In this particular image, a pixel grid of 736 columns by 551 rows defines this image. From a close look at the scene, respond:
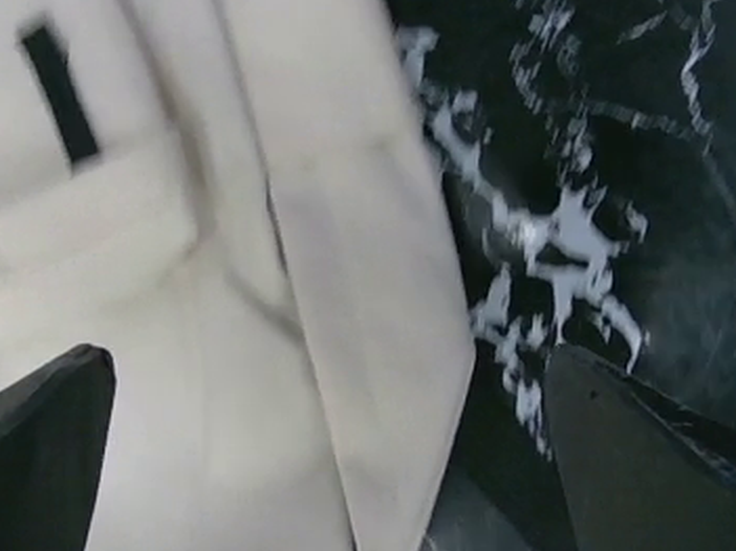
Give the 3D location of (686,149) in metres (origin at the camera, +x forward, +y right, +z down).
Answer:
(0.269, 0.103, -0.041)

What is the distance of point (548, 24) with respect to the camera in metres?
0.276

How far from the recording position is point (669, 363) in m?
0.275

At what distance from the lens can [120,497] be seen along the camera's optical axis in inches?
10.34

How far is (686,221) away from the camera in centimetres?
27.1

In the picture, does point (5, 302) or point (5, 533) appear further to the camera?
point (5, 302)

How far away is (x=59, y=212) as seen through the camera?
23.5 centimetres

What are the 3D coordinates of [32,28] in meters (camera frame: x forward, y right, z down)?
(0.238, -0.100, -0.073)

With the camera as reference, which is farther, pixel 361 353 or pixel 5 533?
pixel 361 353

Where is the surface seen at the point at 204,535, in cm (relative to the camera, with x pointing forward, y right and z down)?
(26.4, -5.3, 8.4)

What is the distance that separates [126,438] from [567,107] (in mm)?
181

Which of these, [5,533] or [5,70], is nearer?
[5,533]

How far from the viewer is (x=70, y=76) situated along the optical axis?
23.8cm

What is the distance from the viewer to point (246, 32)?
251 mm

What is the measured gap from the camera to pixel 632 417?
0.106 metres

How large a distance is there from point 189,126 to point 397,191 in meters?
0.065

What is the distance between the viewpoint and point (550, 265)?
282mm

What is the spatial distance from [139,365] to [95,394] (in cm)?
13.7

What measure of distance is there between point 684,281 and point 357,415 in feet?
0.386

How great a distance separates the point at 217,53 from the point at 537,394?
0.155m

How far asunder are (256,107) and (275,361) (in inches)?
3.13
